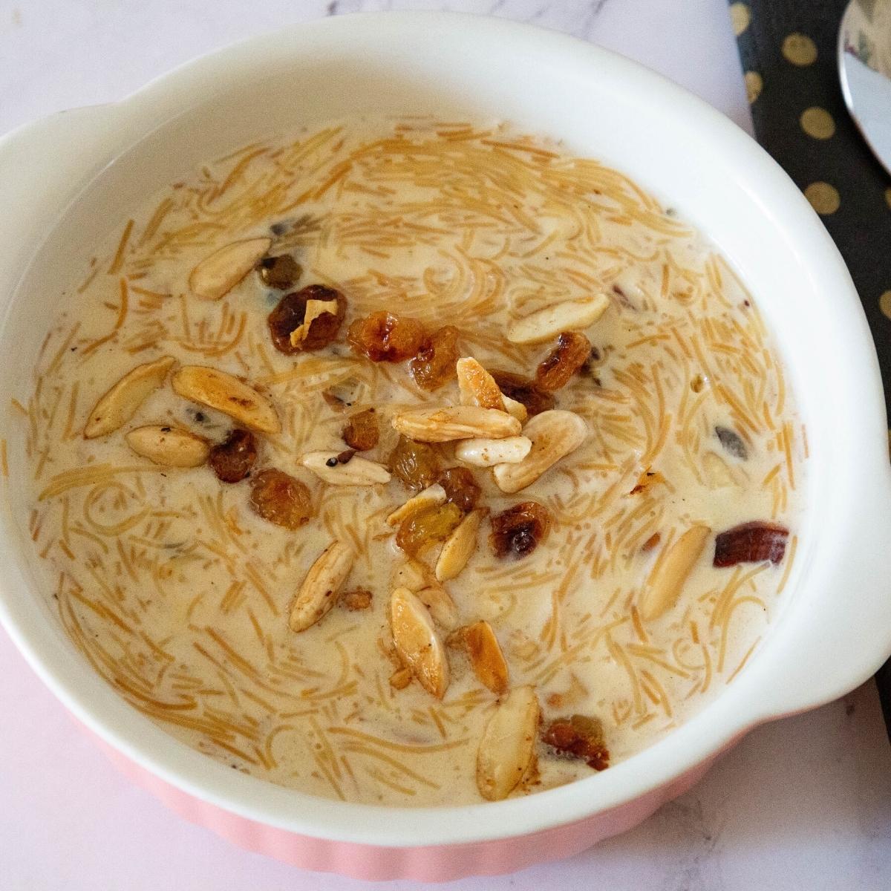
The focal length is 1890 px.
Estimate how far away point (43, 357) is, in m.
0.311
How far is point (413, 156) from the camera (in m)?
0.337
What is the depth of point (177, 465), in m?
0.305
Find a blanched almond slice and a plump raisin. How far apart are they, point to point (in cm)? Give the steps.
Blanched almond slice: pixel (456, 424), depth ≈ 30.3 cm
Plump raisin: pixel (298, 315), depth ≈ 31.6 cm
Difference across the image ≈ 3.2 cm
Depth difference = 31.6 - 30.3 = 1.3 cm
Distance = √(difference across the image² + depth difference²) = √(3.2² + 1.3²) = 3.5 cm
